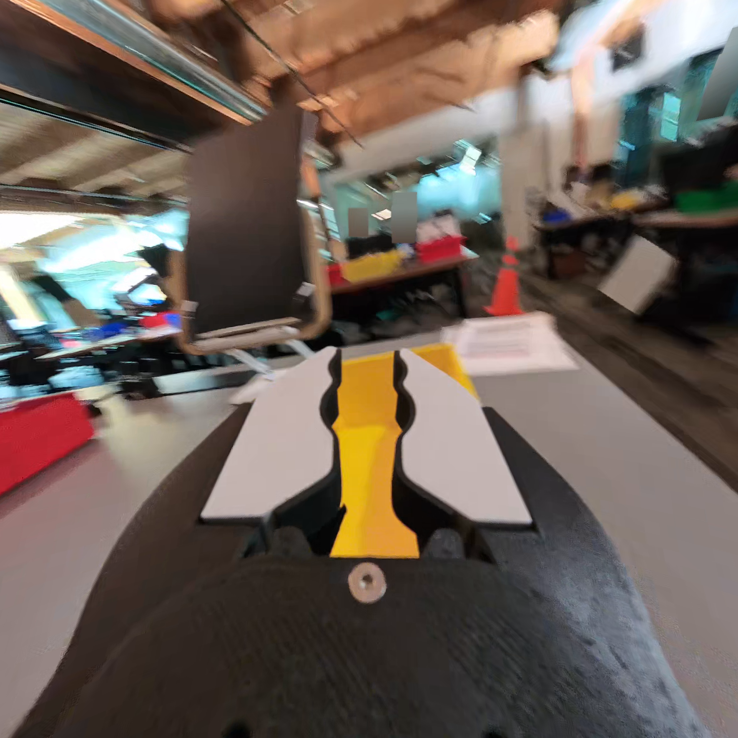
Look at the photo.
1. whats closer to the camera the orange cone seen at <505, 287> or the yellow bin seen at <367, 459>
the yellow bin
2. Estimate depth: point <672, 361>.
1.70 m
3. Let me check the distance from the orange cone seen at <505, 287> to the yellow bin seen at <367, 459>.
3.02 m
4. What's the difference between how far point <78, 150> is and how far point <361, 46> is from the camera?
0.80 m
5. Find the distance between point <165, 132> and the camera.
3.10 m
6. From the camera, how far is point <637, 530>?
0.24 m
7. Looking at this photo, what's the depth of point <506, 398>?
0.44 m
